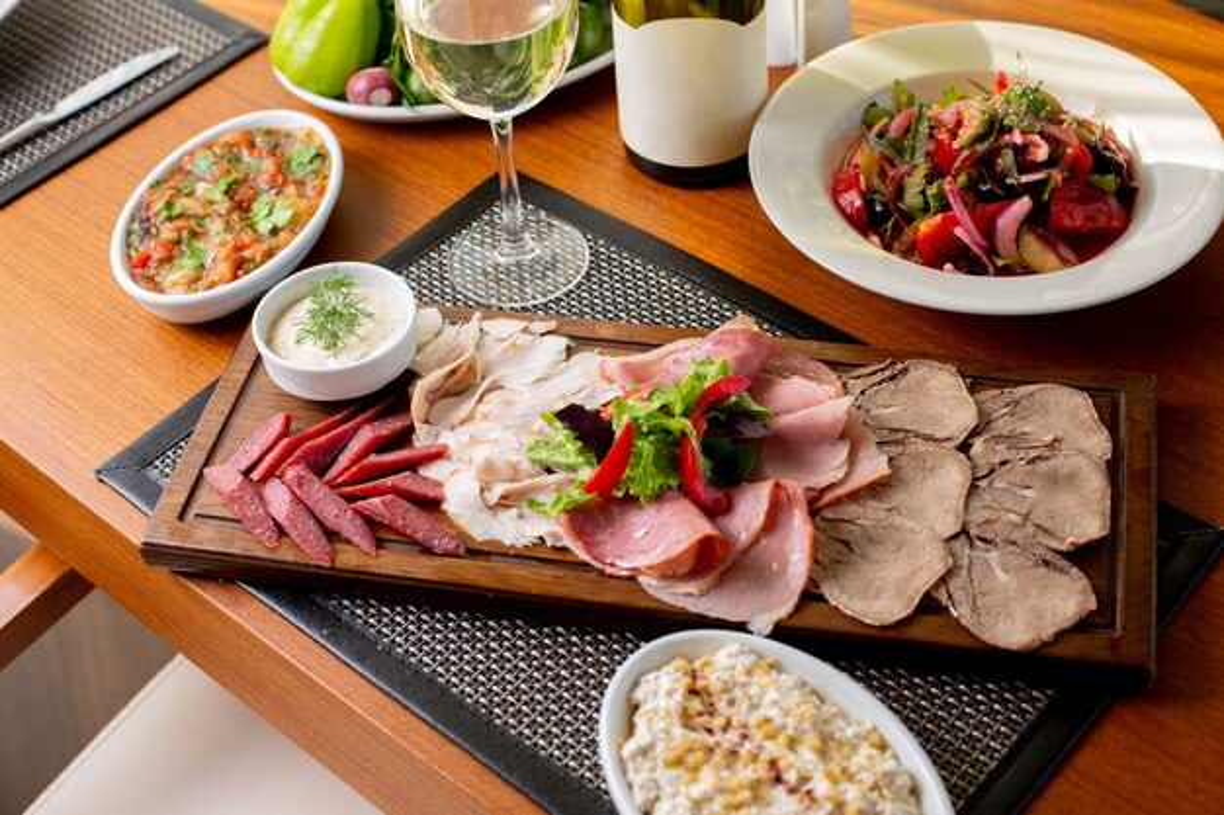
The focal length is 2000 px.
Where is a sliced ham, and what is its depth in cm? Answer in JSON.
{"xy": [761, 569], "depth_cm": 87.2}
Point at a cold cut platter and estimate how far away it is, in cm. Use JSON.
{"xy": [704, 544], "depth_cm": 87.0}
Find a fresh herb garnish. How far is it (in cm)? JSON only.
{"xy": [654, 440], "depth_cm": 88.7}
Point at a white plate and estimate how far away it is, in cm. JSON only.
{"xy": [417, 112], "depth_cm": 114.4}
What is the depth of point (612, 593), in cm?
87.5
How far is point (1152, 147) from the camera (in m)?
1.03
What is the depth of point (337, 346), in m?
0.96
